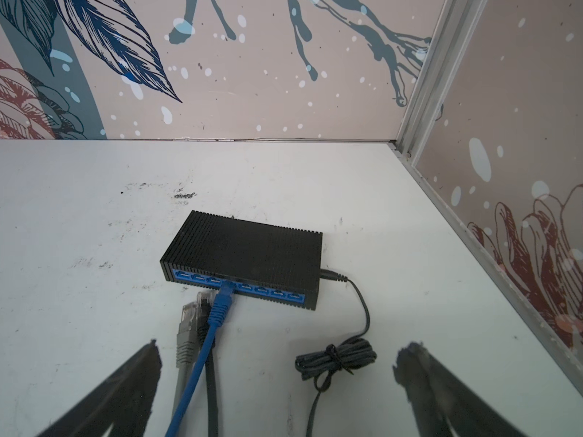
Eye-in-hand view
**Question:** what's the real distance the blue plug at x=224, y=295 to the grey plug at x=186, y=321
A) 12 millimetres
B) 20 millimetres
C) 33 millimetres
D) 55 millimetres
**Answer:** C) 33 millimetres

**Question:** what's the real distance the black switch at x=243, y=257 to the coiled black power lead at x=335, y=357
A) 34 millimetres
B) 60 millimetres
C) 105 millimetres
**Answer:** C) 105 millimetres

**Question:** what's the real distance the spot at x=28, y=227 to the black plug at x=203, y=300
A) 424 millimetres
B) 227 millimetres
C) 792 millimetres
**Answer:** B) 227 millimetres

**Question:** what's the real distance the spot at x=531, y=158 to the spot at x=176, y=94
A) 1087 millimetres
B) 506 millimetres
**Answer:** B) 506 millimetres

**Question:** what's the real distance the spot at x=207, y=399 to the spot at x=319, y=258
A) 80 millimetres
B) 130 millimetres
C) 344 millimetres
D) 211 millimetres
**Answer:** B) 130 millimetres

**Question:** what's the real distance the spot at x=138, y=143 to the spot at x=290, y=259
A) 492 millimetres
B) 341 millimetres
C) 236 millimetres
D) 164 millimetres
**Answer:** B) 341 millimetres

